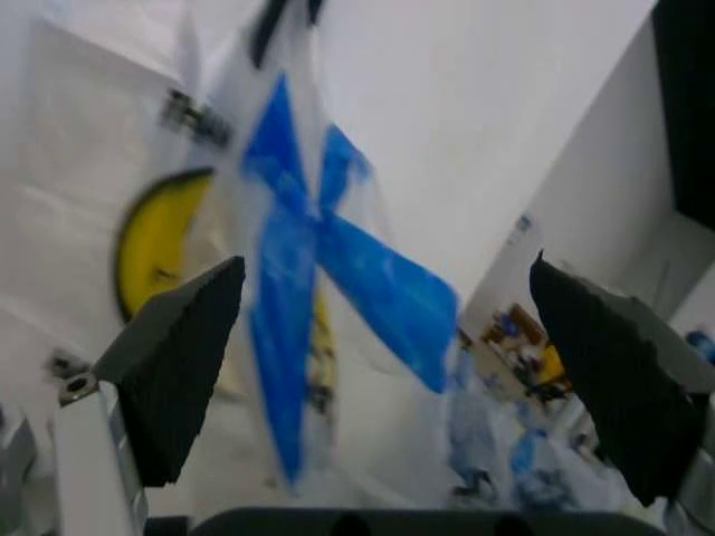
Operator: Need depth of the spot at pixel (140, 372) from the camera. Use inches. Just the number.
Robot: 2.8
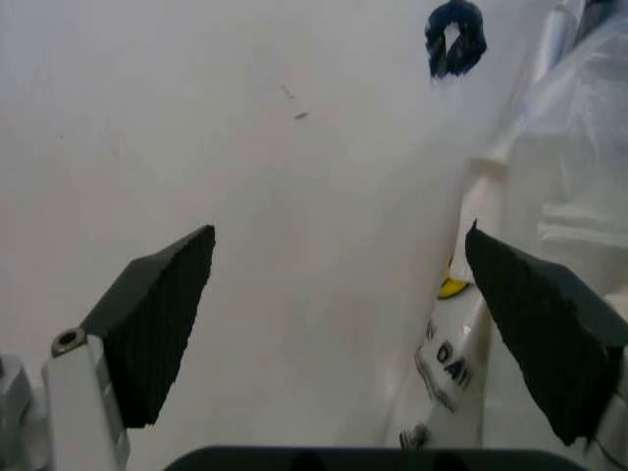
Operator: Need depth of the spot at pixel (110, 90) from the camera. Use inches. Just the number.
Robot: 10.6
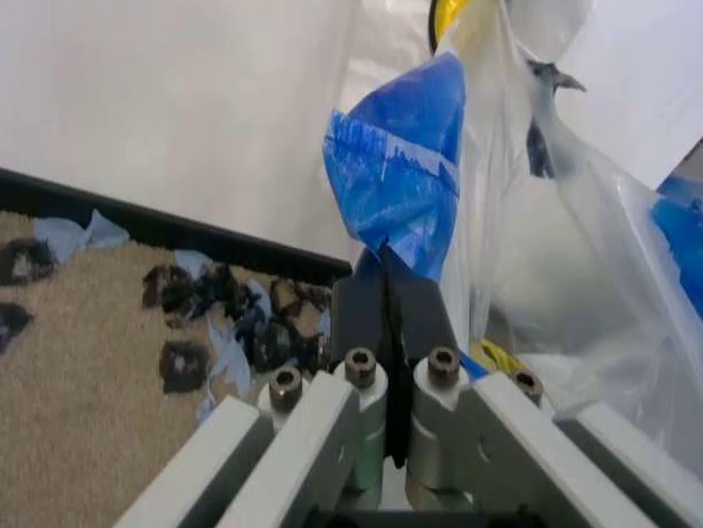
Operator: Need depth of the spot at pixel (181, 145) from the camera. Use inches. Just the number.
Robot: 18.2
